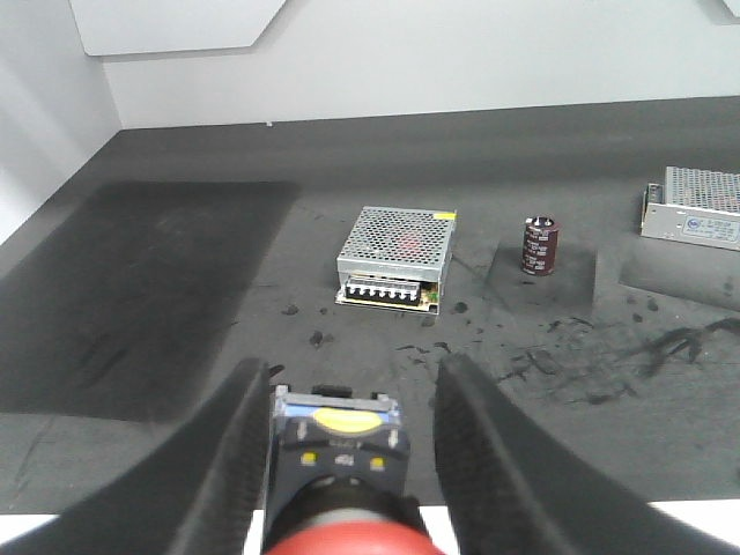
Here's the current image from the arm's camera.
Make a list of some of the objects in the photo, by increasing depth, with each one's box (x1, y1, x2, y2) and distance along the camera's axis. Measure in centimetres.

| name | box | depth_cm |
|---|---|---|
| metal power supply | [335, 207, 457, 314] | 51.9 |
| black cylindrical capacitor | [521, 216, 560, 275] | 52.4 |
| metal power supply | [642, 166, 740, 250] | 56.2 |

